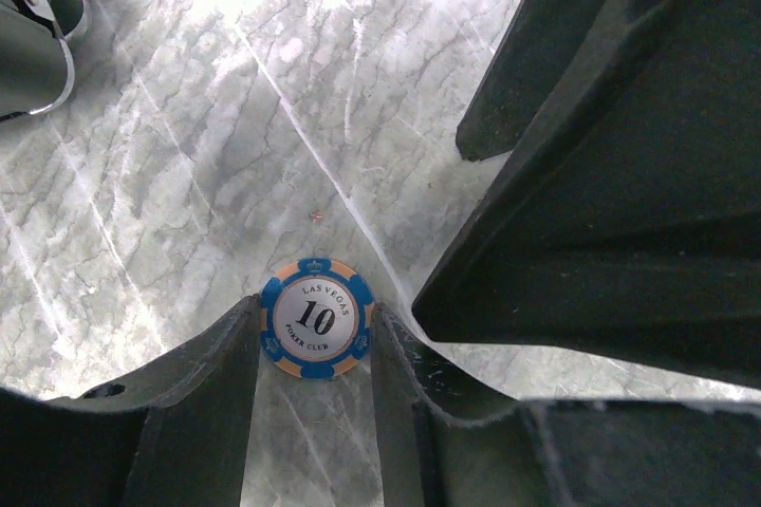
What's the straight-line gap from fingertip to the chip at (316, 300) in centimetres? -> 0.4 cm
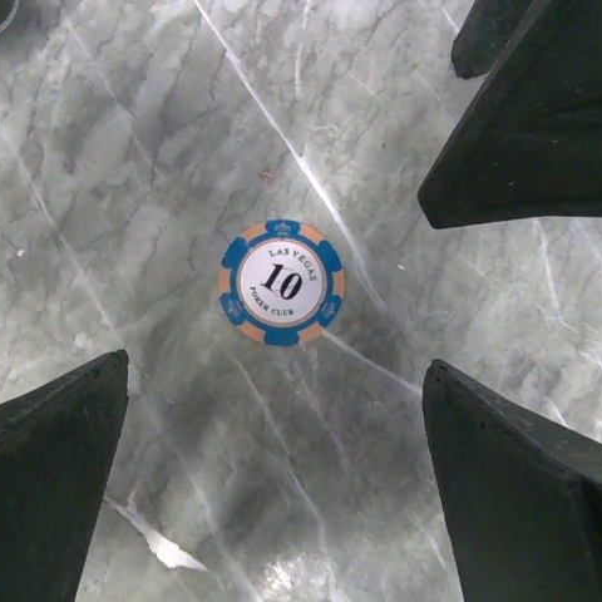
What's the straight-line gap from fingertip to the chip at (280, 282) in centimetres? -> 3.4 cm
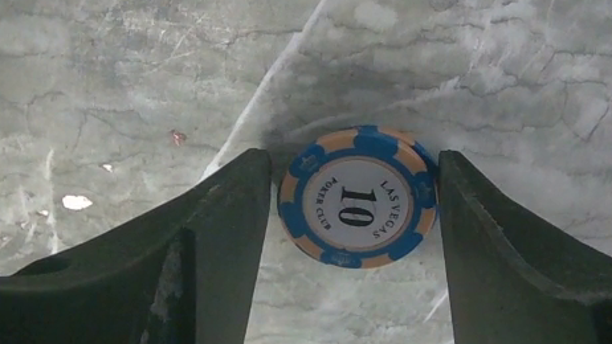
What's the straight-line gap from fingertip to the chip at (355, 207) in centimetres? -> 1.2 cm
